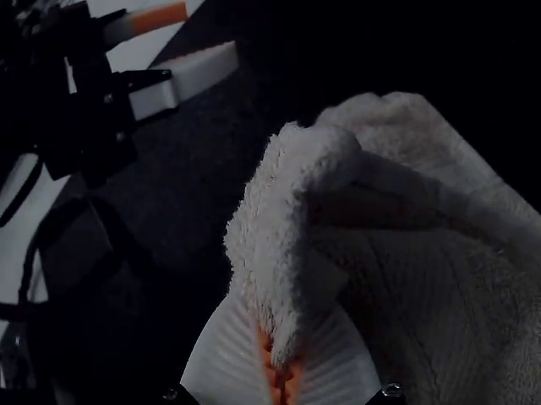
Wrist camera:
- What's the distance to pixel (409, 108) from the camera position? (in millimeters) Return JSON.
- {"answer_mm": 223}
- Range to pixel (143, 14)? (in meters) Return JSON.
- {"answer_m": 0.273}
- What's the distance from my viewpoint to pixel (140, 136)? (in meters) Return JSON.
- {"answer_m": 0.415}
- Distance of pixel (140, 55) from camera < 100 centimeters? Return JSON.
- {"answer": true}
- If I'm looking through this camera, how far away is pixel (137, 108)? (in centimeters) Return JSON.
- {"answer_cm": 20.3}
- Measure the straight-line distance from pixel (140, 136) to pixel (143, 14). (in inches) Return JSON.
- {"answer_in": 6.3}
